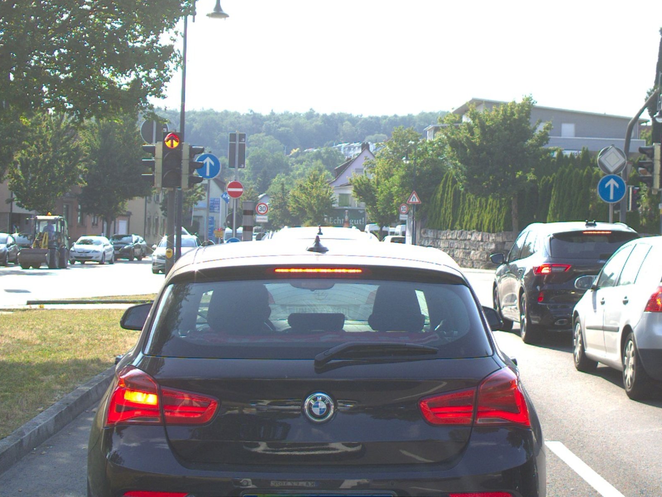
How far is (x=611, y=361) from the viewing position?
14160 mm

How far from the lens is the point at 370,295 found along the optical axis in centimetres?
521

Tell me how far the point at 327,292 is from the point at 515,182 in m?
57.2

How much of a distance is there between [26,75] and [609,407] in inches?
325

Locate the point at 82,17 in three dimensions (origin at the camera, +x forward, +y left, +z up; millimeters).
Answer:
(16730, 2933, 2714)

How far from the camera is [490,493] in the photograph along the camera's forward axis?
4.83 metres

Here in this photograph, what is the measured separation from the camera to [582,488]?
27.2ft

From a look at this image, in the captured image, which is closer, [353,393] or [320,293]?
[353,393]

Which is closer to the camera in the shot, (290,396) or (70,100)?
(290,396)

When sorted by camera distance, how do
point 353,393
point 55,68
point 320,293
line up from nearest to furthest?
point 353,393 → point 320,293 → point 55,68

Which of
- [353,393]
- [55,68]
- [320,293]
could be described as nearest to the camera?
[353,393]

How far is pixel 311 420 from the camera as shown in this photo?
4840 mm

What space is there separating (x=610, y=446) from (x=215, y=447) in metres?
5.69

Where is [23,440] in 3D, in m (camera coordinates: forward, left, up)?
(9.28, 2.02, -1.25)

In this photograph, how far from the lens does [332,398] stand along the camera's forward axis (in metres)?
4.85

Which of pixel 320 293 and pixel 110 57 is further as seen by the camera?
pixel 110 57

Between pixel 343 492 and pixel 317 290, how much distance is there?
2.61 ft

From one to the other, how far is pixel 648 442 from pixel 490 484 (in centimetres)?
563

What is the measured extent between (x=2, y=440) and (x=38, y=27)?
711cm

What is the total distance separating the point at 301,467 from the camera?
15.9ft

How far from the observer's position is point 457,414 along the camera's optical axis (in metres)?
4.94

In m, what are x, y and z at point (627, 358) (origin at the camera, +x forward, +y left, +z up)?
(13.37, -2.79, -1.02)

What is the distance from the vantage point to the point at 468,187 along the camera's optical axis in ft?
250
